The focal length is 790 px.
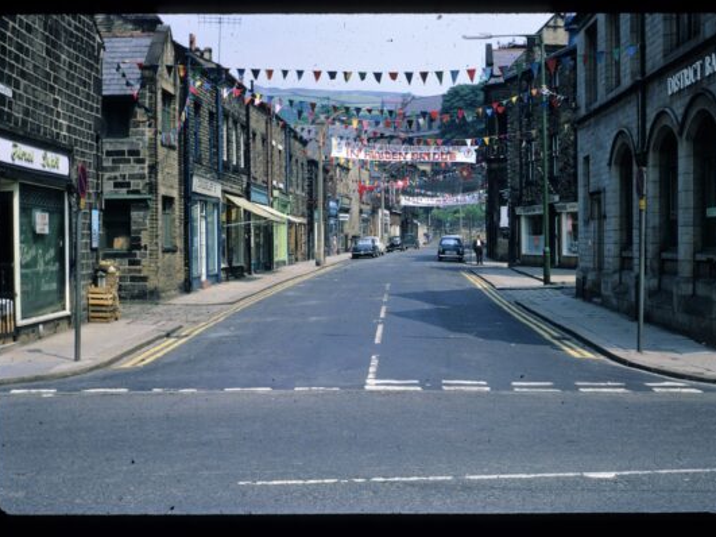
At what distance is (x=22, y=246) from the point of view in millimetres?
16322

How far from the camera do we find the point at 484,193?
66.1m

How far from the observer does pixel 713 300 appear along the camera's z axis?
15.0m

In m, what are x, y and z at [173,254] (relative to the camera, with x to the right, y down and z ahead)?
(-6.34, -0.49, 27.28)

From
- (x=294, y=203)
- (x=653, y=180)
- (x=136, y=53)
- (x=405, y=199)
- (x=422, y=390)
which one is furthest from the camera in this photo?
(x=405, y=199)

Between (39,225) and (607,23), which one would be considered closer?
(39,225)

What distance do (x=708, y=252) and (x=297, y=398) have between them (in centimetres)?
980

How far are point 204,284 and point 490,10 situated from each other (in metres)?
28.3

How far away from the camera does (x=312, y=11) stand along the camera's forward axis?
11.4 feet

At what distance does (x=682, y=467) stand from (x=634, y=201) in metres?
15.2

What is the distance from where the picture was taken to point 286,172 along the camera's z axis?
48.8 metres

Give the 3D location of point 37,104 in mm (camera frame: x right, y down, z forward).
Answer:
(-6648, -3395, 16536)

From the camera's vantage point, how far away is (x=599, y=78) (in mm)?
23508

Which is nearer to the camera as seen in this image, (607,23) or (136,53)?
(607,23)

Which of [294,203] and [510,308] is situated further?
[294,203]

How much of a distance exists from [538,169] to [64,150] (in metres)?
32.4

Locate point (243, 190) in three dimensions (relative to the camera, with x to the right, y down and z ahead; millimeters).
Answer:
(-5418, -3667, 37530)

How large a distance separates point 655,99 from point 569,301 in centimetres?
808

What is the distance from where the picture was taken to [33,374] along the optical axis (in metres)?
12.4

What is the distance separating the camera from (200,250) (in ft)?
101

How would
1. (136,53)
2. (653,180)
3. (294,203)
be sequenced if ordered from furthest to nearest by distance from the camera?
(294,203)
(136,53)
(653,180)

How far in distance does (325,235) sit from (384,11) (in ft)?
209

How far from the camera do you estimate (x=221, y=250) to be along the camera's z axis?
33.8 m
